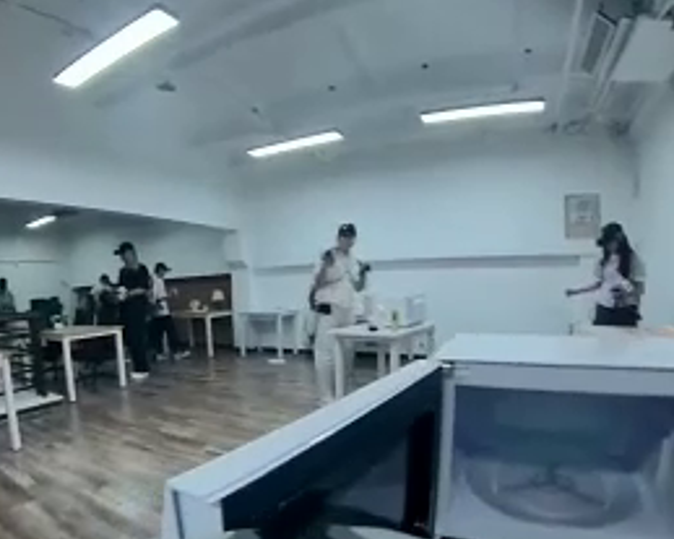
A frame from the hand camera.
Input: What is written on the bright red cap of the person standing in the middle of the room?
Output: The cap is dark, not bright red.
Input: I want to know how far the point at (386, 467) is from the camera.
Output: Around 0.32 meters
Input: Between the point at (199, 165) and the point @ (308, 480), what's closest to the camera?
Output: The point @ (308, 480)
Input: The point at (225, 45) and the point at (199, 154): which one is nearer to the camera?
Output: The point at (225, 45)
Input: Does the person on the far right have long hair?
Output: Yes, long dark hair.
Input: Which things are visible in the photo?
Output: The photo shows an open microwave, several people, tables, ceiling lights, a framed picture on the wall and a wood-look floor.
